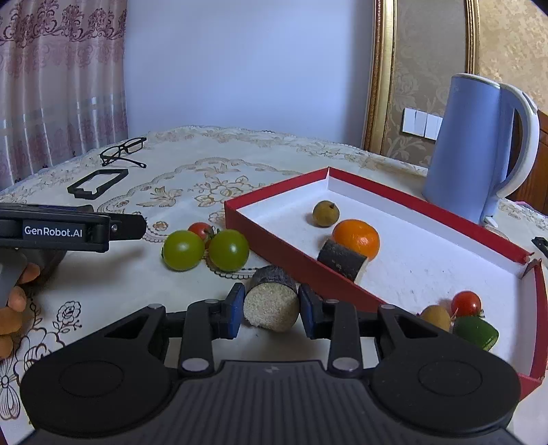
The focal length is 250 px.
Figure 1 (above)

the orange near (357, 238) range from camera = 8 inches.
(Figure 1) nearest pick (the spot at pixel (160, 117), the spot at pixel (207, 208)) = The spot at pixel (207, 208).
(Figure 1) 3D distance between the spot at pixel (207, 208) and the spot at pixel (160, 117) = 43 inches.
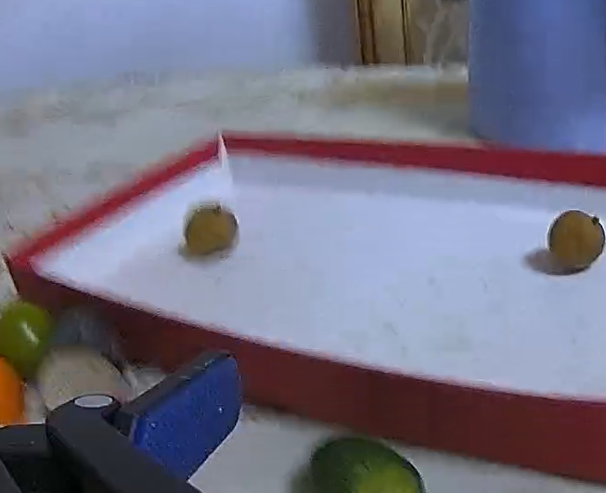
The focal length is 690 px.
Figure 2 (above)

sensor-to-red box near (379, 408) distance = 9 inches.
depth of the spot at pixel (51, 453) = 4 inches.
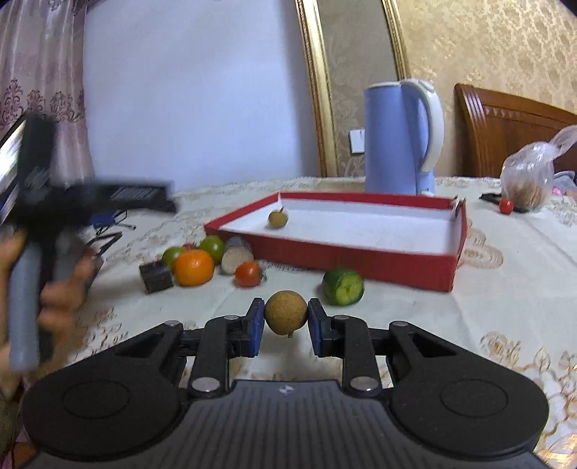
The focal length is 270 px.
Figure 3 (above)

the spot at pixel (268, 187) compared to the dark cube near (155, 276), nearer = The dark cube near (155, 276).
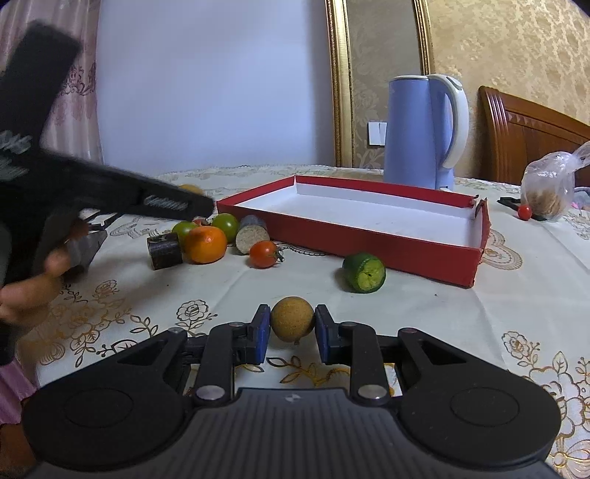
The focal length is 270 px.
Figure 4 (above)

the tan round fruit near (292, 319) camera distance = 5 inches.
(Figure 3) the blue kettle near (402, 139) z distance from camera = 17 inches.
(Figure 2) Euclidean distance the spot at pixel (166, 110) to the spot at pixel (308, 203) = 13 inches.
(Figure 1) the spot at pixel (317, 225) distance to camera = 11 inches.
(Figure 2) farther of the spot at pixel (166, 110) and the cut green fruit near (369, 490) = The spot at pixel (166, 110).
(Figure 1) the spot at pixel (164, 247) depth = 8 inches.
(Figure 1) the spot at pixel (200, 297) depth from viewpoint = 7 inches.
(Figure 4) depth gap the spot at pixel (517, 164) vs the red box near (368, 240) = 23 inches.
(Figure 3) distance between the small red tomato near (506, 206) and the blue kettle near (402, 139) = 9 inches.
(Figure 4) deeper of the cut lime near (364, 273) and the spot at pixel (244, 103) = The spot at pixel (244, 103).
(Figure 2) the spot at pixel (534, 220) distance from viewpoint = 14 inches.
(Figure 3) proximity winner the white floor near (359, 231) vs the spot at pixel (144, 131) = The white floor near (359, 231).
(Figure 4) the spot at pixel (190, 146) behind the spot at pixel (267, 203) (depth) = 28 inches.
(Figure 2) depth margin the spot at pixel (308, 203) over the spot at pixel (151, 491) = 14 inches.
